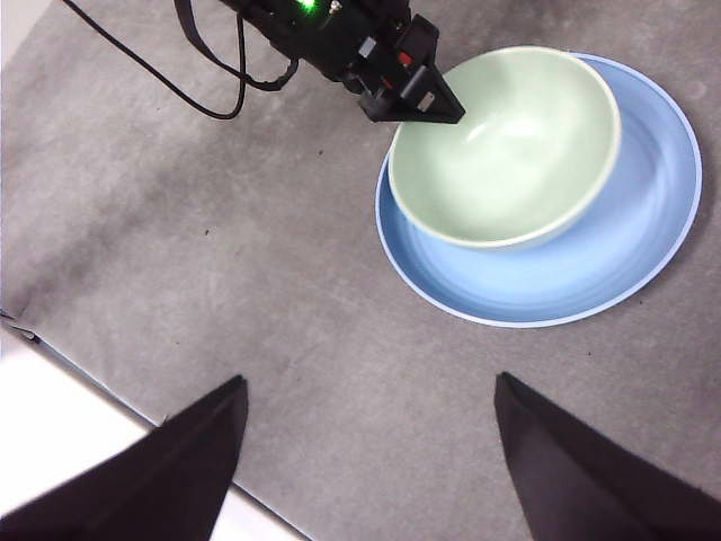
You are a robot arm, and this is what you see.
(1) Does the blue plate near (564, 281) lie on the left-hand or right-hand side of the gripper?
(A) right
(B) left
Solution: (A) right
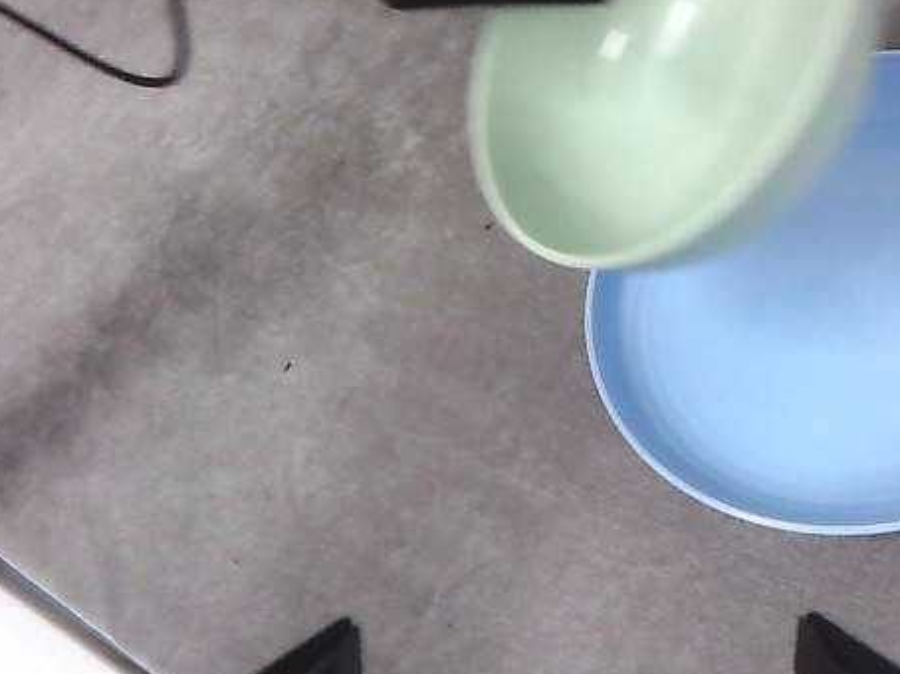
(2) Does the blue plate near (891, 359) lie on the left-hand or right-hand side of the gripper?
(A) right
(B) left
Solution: (A) right
